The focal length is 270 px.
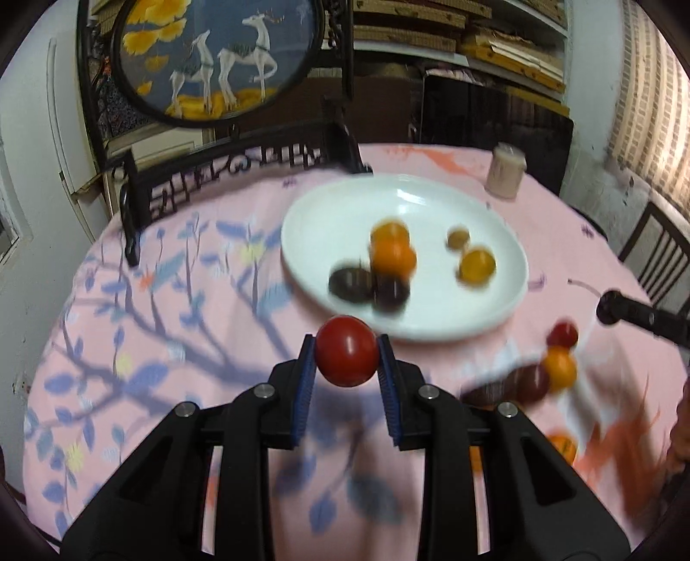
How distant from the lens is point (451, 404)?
70mm

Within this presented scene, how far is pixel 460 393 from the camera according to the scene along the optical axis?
0.554ft

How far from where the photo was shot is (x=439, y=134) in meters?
0.988

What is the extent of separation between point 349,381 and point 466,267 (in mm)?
174

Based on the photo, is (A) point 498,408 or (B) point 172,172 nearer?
(A) point 498,408

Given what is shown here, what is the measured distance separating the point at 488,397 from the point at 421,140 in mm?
1120

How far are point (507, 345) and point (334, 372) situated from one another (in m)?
0.175

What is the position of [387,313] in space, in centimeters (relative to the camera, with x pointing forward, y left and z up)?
(21.0, -3.4, -3.2)

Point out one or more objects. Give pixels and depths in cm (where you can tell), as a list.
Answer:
- pale drink can (505, 171): 36.5 cm
- round deer painting (216, 56)
- white oval plate (431, 199): 33.9 cm
- red tomato (346, 351): 10.5 cm

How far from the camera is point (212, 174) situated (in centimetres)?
33.8

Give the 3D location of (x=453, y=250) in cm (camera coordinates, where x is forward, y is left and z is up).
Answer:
(28.0, -12.2, 2.6)

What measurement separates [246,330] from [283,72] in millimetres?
352

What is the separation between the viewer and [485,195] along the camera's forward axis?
403 millimetres

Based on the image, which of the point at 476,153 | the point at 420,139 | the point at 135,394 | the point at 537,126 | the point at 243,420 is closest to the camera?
the point at 243,420

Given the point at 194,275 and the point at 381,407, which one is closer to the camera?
the point at 381,407

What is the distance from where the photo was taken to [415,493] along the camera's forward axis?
0.391 ft

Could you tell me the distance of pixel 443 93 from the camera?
33.56 inches

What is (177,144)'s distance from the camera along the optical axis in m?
0.866
